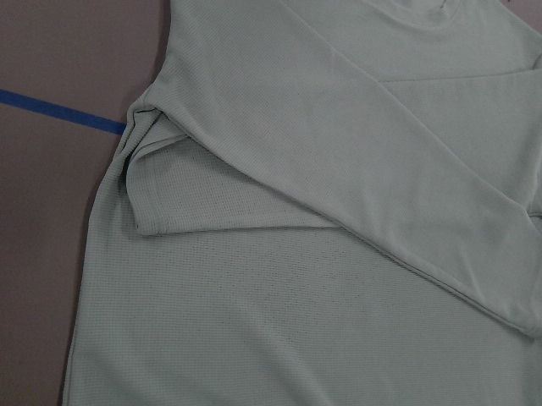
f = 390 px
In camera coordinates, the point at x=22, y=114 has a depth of 28.2 centimeters.
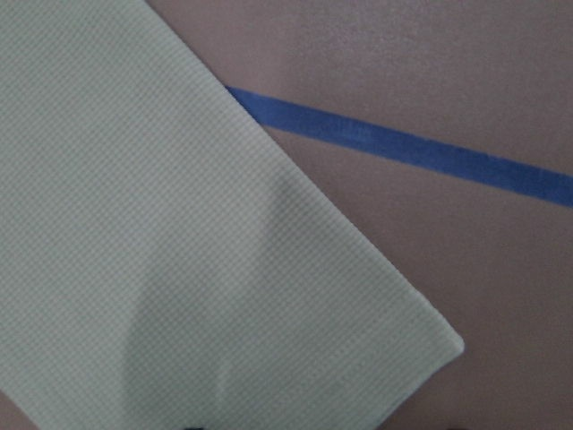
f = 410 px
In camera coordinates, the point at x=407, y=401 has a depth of 14.1 centimeters.
